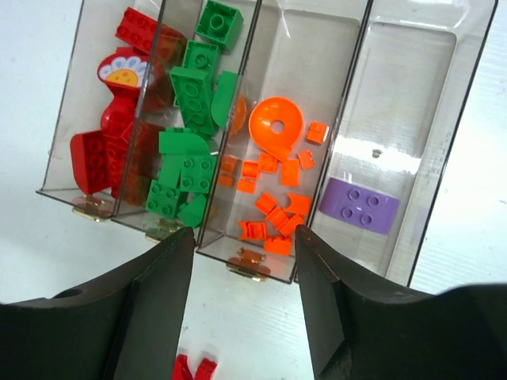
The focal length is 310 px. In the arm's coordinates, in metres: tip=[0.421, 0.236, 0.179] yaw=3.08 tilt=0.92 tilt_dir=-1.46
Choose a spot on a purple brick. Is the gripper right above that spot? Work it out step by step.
Purple brick: pixel (361, 207)
Spot straight below the gripper: (284, 216)
Offset right in the picture ≈ 0.066 m
Offset up in the picture ≈ 0.007 m
Picture right, in the arm's axes = (cos(yaw), sin(yaw)) = (cos(3.08), sin(3.08)) = (-0.998, 0.062)
Picture up, in the arm's axes = (-sin(yaw), cos(yaw)) = (-0.062, -0.998)
Move = offset right · picture right + offset up · picture up = 0.066 · (-0.998, 0.062) + 0.007 · (-0.062, -0.998) = (-0.066, -0.003) m
Target = tip + move = (0.421, 0.236) + (-0.066, -0.003) = (0.355, 0.233) m
Distance to move = √((-0.066)² + (-0.003)²) = 0.066 m
Lined up (within 0.02 m)? 0.066 ≥ 0.02, so no
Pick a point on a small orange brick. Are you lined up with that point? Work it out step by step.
Small orange brick: pixel (306, 162)
Spot straight below the gripper: (284, 216)
Offset right in the picture ≈ 0.021 m
Offset up in the picture ≈ 0.047 m
Picture right, in the arm's axes = (cos(yaw), sin(yaw)) = (cos(3.08), sin(3.08)) = (-0.998, 0.062)
Picture up, in the arm's axes = (-sin(yaw), cos(yaw)) = (-0.062, -0.998)
Move = offset right · picture right + offset up · picture up = 0.021 · (-0.998, 0.062) + 0.047 · (-0.062, -0.998) = (-0.024, -0.046) m
Target = tip + move = (0.421, 0.236) + (-0.024, -0.046) = (0.397, 0.190) m
Distance to move = √((-0.024)² + (-0.046)²) = 0.052 m
Lined up (within 0.02 m)? 0.052 ≥ 0.02, so no
